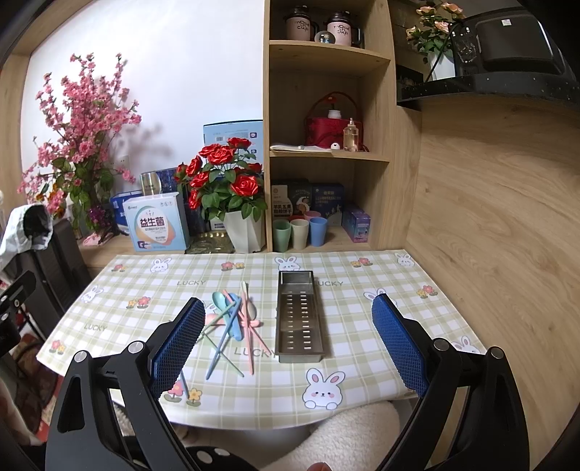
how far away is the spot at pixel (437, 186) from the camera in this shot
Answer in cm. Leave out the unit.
59.2
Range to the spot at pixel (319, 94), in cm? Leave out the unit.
84.1
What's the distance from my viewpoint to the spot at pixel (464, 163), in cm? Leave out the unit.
44.8
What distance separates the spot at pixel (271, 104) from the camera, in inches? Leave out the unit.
33.9
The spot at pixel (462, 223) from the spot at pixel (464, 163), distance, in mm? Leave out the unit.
171
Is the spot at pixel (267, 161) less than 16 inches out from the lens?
No.
